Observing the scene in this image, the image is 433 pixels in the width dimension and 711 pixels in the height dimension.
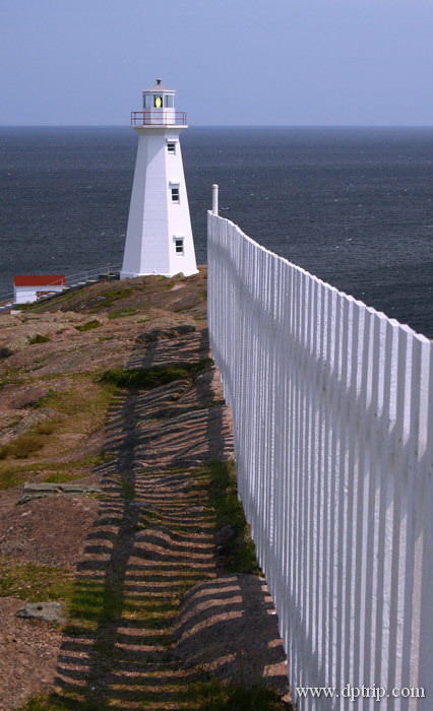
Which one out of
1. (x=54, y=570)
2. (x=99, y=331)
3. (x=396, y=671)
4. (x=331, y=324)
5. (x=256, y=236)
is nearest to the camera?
(x=396, y=671)

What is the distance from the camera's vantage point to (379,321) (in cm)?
353

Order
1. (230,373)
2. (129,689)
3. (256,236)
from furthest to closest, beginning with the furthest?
(256,236)
(230,373)
(129,689)

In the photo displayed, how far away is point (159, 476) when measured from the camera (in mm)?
9312

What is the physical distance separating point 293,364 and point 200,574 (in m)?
2.19

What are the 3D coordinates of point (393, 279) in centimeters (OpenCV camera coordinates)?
(908, -388, 5144)

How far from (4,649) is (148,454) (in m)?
4.56

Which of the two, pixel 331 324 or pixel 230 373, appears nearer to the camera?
pixel 331 324

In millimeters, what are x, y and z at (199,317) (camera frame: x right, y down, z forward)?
(-350, -794, 20938)

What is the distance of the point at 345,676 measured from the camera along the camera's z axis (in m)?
4.18

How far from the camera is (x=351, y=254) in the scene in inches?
2502

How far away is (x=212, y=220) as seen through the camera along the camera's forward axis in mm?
12461

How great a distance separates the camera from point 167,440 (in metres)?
10.6

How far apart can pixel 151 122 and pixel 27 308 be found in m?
9.67

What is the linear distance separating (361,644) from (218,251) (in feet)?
27.0

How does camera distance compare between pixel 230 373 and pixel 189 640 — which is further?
pixel 230 373

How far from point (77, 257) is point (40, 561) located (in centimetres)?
6439

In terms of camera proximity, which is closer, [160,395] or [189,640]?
[189,640]

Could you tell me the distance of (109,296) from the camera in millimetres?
33844

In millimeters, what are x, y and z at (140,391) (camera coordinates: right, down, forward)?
(-1051, 501, 13945)

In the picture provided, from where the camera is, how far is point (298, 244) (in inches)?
2788

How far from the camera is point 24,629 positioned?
6070 millimetres

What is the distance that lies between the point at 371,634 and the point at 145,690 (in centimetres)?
210
